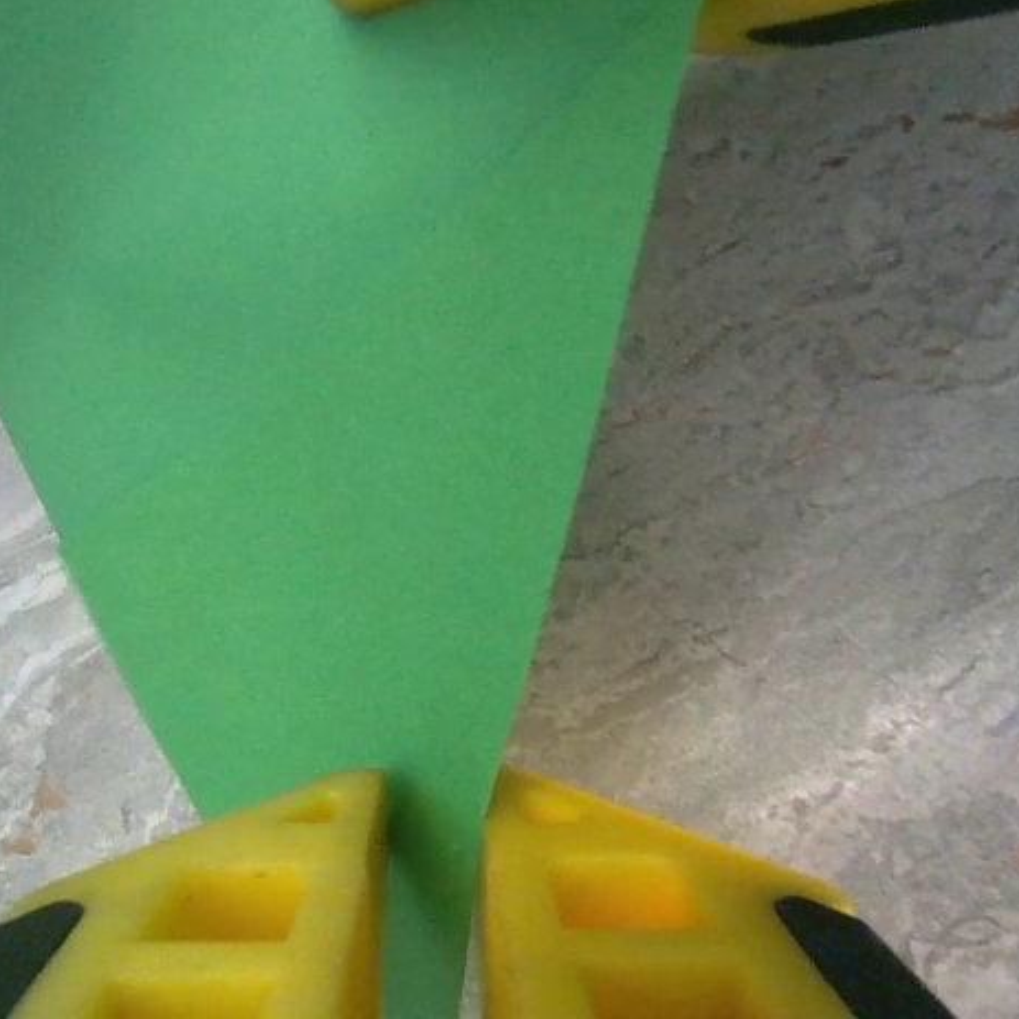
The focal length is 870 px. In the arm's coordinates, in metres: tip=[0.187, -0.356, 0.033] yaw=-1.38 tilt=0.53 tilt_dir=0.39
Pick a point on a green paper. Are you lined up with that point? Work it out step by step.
Green paper: at (280, 260)
Spot straight below the gripper: (423, 817)
Offset right in the image ≈ -0.016 m
Offset up in the image ≈ 0.063 m
Image right, in the arm's axes = (cos(yaw), sin(yaw)) = (cos(-1.38), sin(-1.38)) = (0.190, -0.982)
Image up, in the arm's axes = (-sin(yaw), cos(yaw)) = (0.982, 0.190)
Move = offset right * image right + offset up * image up = -0.016 * (0.190, -0.982) + 0.063 * (0.982, 0.190) = (0.059, 0.028) m
Goal = tip + move = (0.187, -0.356) + (0.059, 0.028) = (0.246, -0.328) m
Distance to move = sqrt(0.059^2 + 0.028^2) = 0.065 m
Lined up (within 0.02 m)? 0.065 >= 0.02, so no
